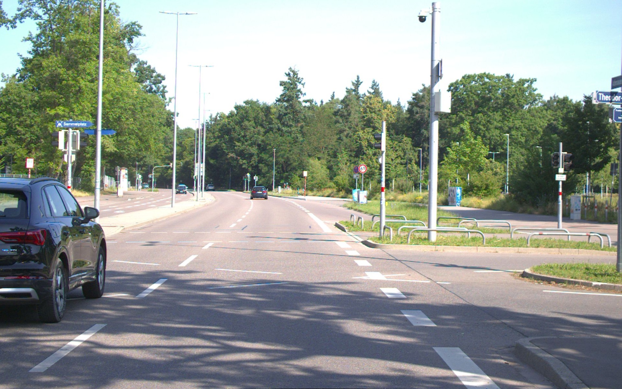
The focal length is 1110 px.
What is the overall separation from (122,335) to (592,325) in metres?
5.30

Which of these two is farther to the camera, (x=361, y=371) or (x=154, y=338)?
(x=154, y=338)

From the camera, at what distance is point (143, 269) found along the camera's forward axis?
19.7 m

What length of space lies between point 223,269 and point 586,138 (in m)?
44.1

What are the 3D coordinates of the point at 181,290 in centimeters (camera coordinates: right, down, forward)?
(-180, 141, 1576)

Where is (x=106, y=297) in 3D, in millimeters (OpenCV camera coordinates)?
(-2650, 1394, 14537)

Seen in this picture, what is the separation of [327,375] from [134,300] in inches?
227

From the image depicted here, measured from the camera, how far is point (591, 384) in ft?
27.2

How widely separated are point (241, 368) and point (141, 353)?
1141 millimetres

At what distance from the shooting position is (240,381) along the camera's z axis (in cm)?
859

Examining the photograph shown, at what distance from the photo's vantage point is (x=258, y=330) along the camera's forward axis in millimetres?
11603

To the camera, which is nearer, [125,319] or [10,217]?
[10,217]

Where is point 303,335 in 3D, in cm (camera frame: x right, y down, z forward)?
(-6, 147, 1133)

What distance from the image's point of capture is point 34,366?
9058 mm

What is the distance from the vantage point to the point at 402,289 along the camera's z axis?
16151 millimetres

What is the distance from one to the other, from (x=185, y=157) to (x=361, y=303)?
56.2 meters

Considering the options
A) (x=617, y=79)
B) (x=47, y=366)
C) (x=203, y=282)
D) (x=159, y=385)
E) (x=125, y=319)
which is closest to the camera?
(x=159, y=385)

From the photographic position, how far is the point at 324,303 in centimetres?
1424

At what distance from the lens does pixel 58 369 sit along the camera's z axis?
893 cm

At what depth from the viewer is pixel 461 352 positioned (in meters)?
10.3

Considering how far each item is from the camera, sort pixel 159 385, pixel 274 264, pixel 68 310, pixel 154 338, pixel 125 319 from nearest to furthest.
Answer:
pixel 159 385
pixel 154 338
pixel 125 319
pixel 68 310
pixel 274 264

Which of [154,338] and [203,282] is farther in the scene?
[203,282]

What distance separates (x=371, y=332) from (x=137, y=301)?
3.87 meters
